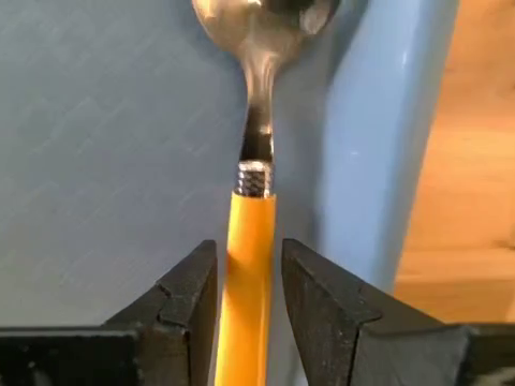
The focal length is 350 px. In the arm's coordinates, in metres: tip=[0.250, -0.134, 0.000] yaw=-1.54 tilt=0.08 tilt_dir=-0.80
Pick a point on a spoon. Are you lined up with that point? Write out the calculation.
Spoon: pixel (251, 214)
Going straight down, the gripper lands at: (254, 253)
Gap right in the picture ~ -0.002 m
Gap up in the picture ~ 0.014 m
Picture right, in the arm's axes = (cos(yaw), sin(yaw)) = (cos(-1.54), sin(-1.54)) = (0.031, -1.000)
Picture up, in the arm's axes = (-sin(yaw), cos(yaw)) = (1.000, 0.031)
Move = gap right * picture right + gap up * picture up = -0.002 * (0.031, -1.000) + 0.014 * (1.000, 0.031) = (0.014, 0.002) m
Target = tip + move = (0.250, -0.134) + (0.014, 0.002) = (0.264, -0.132) m
Length of the move = sqrt(0.014**2 + 0.002**2) = 0.014 m
Lined up (within 0.02 m)? 0.014 < 0.02, so yes
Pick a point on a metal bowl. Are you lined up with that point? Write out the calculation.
Metal bowl: pixel (263, 16)
Going straight down, the gripper lands at: (254, 253)
Gap right in the picture ~ 0.000 m
Gap up in the picture ~ 0.067 m
Picture right, in the arm's axes = (cos(yaw), sin(yaw)) = (cos(-1.54), sin(-1.54)) = (0.031, -1.000)
Picture up, in the arm's axes = (-sin(yaw), cos(yaw)) = (1.000, 0.031)
Move = gap right * picture right + gap up * picture up = 0.000 * (0.031, -1.000) + 0.067 * (1.000, 0.031) = (0.067, 0.002) m
Target = tip + move = (0.250, -0.134) + (0.067, 0.002) = (0.317, -0.132) m
Length of the move = sqrt(0.067**2 + 0.002**2) = 0.067 m
Lined up (within 0.02 m)? 0.067 >= 0.02, so no
